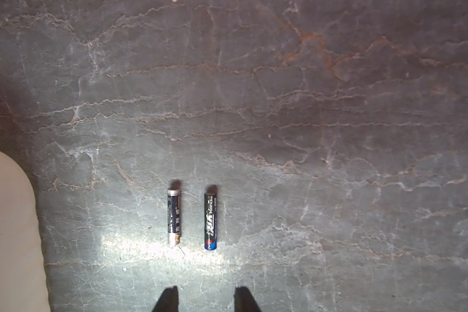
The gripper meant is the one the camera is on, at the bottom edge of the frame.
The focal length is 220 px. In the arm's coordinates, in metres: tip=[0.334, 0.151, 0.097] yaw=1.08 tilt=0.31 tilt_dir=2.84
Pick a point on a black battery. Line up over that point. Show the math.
Black battery: at (210, 196)
Where the gripper would land: (210, 228)
Offset right in the picture ≈ 0.000 m
Offset up in the picture ≈ 0.024 m
Picture right, in the arm's axes = (cos(yaw), sin(yaw)) = (cos(1.08), sin(1.08)) = (0.471, 0.882)
Picture up, in the arm's axes = (-sin(yaw), cos(yaw)) = (-0.882, 0.471)
Move = offset right × picture right + offset up × picture up = 0.000 × (0.471, 0.882) + 0.024 × (-0.882, 0.471) = (-0.021, 0.011) m
New position = tip + move = (0.334, 0.151) + (-0.021, 0.011) = (0.313, 0.162) m
Length of the move = √((-0.021)² + 0.011²) = 0.024 m
Lined up to begin with (within 0.02 m)? 0.024 ≥ 0.02, so no
